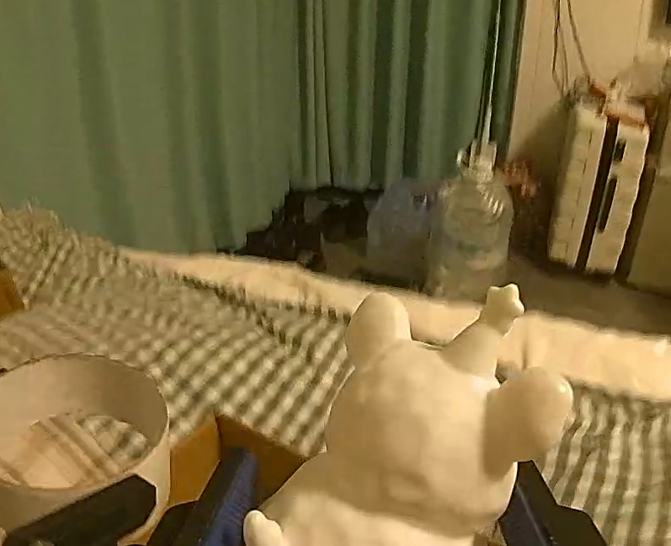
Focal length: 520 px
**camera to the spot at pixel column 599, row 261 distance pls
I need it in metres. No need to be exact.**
1.77 metres.

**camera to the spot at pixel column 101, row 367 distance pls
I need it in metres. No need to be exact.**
0.20 metres.

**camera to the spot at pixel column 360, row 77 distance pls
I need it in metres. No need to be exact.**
2.19 metres.

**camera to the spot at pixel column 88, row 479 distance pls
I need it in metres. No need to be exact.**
0.34 metres.

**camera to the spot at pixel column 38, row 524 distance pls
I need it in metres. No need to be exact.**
0.11 metres.

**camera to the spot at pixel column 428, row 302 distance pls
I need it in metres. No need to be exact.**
0.68 metres.

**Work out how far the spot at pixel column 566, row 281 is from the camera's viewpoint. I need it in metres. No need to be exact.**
1.81 metres.

